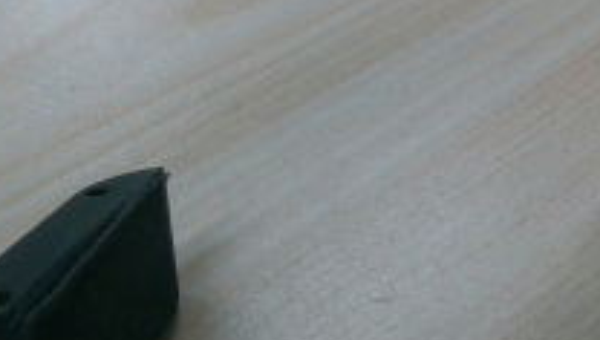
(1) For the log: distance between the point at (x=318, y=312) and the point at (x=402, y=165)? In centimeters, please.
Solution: 3.1 cm
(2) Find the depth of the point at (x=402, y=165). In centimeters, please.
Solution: 11.5 cm
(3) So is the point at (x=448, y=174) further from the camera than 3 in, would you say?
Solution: yes
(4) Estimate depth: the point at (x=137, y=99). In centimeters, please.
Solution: 12.9 cm
